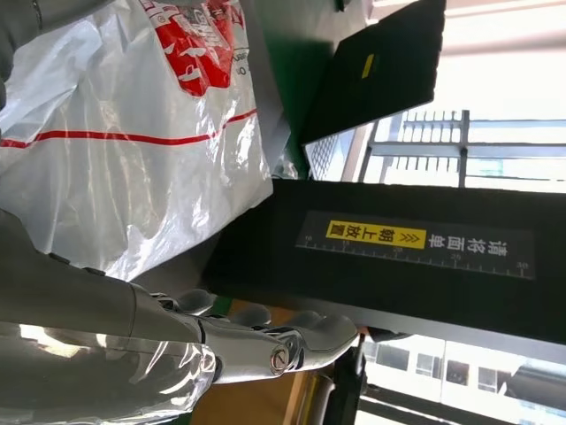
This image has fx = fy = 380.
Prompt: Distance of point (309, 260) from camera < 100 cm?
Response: Yes.

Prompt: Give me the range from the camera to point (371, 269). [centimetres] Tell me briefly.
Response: Its depth is about 38.2 cm.

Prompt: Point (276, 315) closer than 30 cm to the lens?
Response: No.

